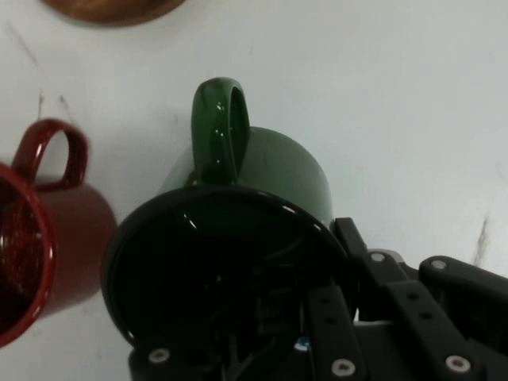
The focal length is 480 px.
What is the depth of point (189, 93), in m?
0.292
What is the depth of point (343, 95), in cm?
27.9
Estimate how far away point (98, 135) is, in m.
0.300
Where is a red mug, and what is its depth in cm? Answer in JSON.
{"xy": [57, 225], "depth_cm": 23.0}
